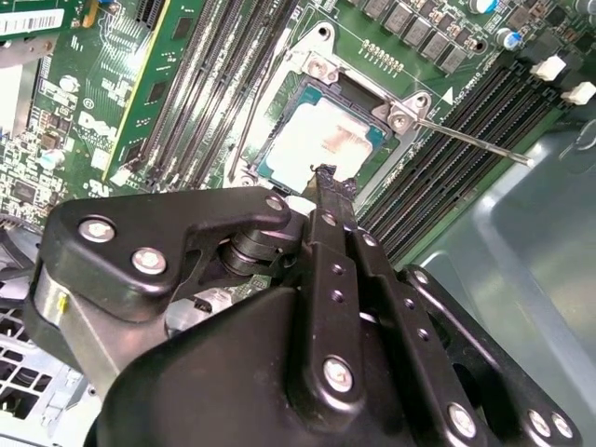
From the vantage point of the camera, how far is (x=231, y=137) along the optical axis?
0.188m

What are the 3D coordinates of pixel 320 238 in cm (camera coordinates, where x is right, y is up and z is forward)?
(0.7, -0.5, 10.7)

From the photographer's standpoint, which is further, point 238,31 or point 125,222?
point 238,31

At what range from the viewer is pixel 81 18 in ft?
0.482

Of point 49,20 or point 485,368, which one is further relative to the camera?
point 49,20

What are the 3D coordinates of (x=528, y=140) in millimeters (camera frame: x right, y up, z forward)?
(116, 41, 183)

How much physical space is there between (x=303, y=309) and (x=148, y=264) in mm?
32

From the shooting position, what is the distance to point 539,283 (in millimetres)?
152

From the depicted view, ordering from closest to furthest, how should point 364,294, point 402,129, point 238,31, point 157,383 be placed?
point 157,383, point 364,294, point 238,31, point 402,129

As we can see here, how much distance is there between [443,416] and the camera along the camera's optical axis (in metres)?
0.064

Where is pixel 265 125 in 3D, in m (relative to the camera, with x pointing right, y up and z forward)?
(-0.015, 0.048, 0.183)

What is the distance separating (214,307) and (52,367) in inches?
4.34

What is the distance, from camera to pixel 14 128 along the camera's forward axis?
179 mm

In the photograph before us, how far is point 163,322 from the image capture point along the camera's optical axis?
73 millimetres

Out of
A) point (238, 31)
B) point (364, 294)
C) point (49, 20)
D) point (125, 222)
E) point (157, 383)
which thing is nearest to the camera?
point (157, 383)

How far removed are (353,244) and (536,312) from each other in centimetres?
8.7

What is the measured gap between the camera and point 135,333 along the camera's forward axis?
2.68 inches

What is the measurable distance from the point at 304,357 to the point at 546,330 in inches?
4.85

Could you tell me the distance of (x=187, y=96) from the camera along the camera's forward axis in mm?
175

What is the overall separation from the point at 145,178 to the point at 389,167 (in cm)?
12.8

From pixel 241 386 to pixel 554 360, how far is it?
0.127 meters

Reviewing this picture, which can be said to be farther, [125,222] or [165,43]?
[165,43]

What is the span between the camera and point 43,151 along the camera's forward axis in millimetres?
198
